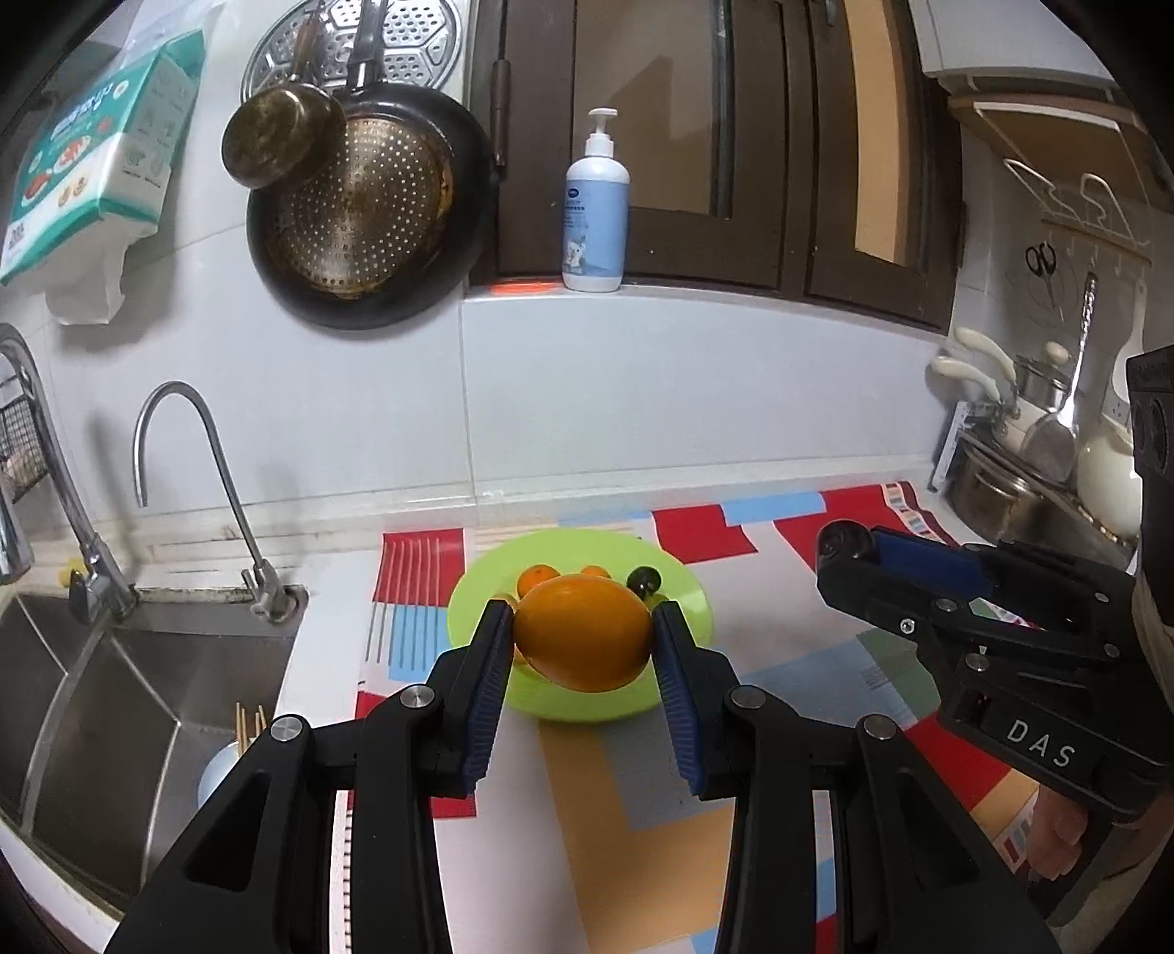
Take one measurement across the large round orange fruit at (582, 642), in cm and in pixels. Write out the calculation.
True span ~ 3.1 cm
Opposite edges: (582, 573), (582, 692)
Span in pixels = 692 - 573 = 119 px
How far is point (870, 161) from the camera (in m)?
0.388
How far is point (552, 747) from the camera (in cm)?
27.0
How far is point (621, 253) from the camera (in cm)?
37.7
